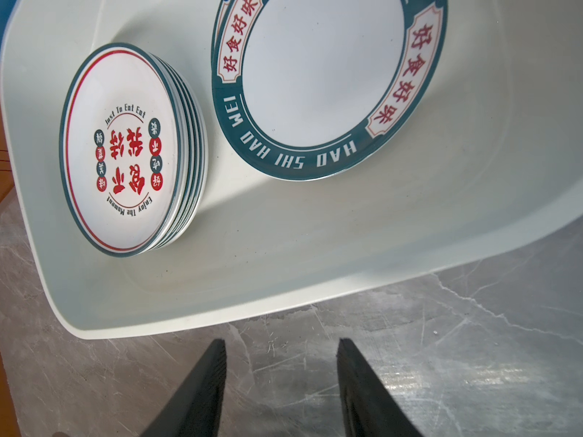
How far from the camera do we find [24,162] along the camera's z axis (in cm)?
27.1

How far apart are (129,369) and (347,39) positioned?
0.475 m

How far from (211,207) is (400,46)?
21.4 centimetres

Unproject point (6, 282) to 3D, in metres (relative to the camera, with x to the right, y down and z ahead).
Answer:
(-0.632, 0.132, 0.520)

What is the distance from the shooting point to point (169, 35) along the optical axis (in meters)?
0.264

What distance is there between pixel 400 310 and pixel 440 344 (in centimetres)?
3.5

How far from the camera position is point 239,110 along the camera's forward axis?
219 mm

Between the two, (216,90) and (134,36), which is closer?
(216,90)

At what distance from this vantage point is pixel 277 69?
0.211 metres

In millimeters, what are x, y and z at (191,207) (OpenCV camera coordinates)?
(-99, -10, 236)

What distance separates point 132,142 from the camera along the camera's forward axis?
0.256m

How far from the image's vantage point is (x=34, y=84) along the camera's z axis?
10.91 inches

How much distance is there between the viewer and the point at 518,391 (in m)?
0.179

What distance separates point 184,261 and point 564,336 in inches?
12.94

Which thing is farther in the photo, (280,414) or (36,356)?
(36,356)

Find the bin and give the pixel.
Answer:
(280, 288)

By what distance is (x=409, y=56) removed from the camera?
0.160 metres

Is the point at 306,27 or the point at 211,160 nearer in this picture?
the point at 306,27
